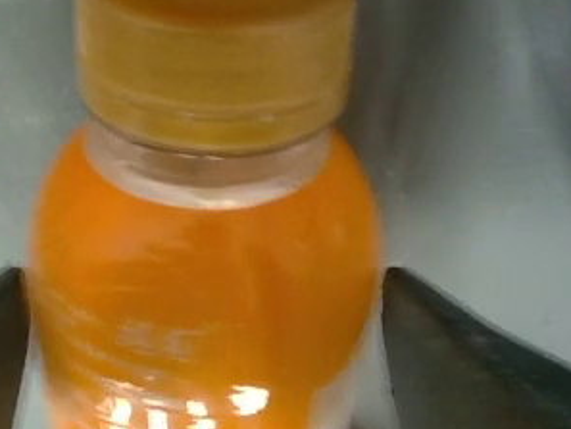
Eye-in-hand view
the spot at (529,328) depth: 0.19 m
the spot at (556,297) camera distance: 0.18 m
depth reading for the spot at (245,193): 0.11 m
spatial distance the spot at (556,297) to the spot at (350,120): 0.07 m
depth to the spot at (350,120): 0.15 m
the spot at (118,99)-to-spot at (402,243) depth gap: 0.07 m
